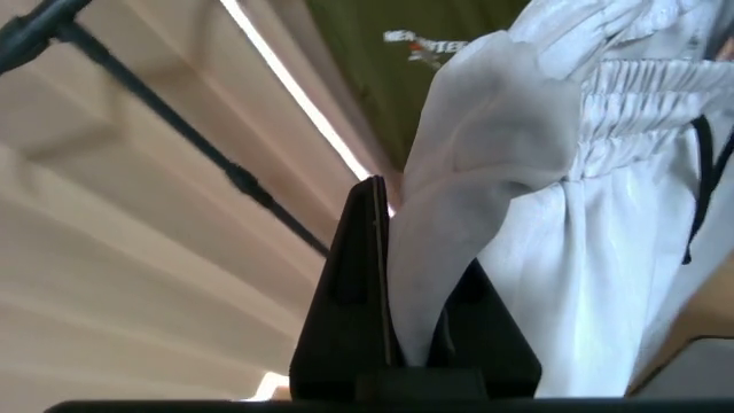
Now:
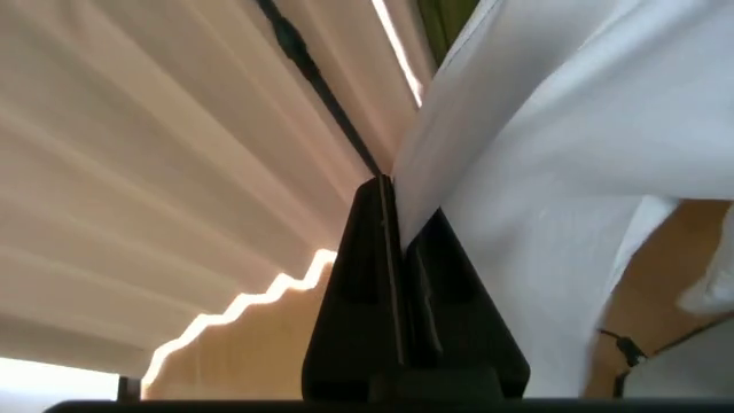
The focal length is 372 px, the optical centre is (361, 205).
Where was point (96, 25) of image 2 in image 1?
[61, 184]
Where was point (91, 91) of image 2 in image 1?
[57, 237]
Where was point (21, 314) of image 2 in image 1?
out of view
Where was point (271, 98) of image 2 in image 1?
[232, 212]
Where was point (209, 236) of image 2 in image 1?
[185, 349]
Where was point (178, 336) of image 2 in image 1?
out of view
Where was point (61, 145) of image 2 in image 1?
[27, 292]
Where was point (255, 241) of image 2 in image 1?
[232, 344]
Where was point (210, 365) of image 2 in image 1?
out of view
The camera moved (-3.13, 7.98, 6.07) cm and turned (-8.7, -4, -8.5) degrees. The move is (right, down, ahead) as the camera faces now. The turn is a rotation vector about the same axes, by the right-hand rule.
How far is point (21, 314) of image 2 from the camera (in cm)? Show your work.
In image 1: out of view, so can't triangulate
Depth ≈ 104.5 cm
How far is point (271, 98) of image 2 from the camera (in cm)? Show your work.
In image 1: (232, 212)
Lens distortion: small
With the camera's turn undone = (232, 212) rotated by (8.7, 4, 8.5) degrees = (264, 139)
Parallax in y = 139 − 98 = 41 px
Pixels from centre = 139 − 205 = -66 px
Depth = (focal length × move down − pixels from centre × move ahead) / parallax = (372 × 7.98 − (-66) × 6.07) / 41 = (2968.56 − (-400.62)) / 41 = 3369.18 / 41 = 82.2 cm
